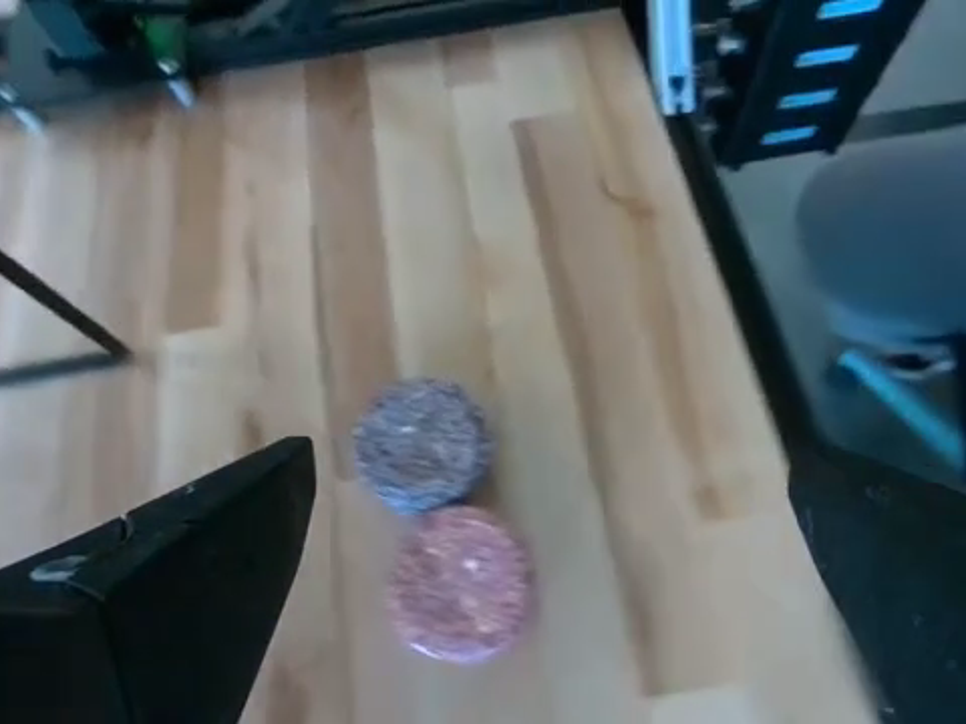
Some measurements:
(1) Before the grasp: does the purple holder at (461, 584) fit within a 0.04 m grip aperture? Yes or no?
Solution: No
